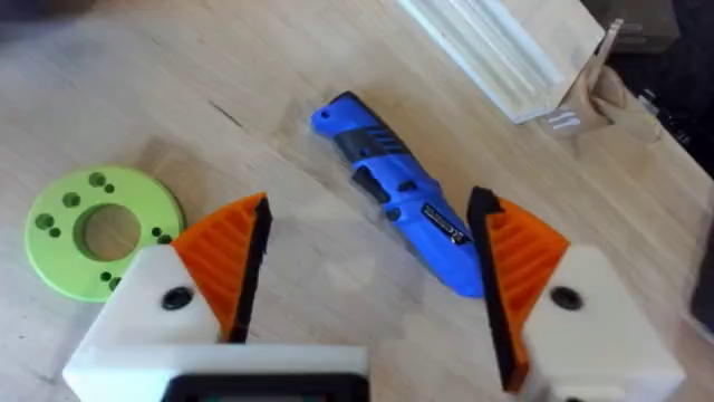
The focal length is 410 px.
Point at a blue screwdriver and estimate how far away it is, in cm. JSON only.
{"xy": [403, 207], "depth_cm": 33.3}
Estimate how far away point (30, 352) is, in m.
0.26
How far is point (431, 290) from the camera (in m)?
0.38
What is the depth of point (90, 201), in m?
0.27
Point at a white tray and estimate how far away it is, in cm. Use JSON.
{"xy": [503, 45], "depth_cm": 39.8}
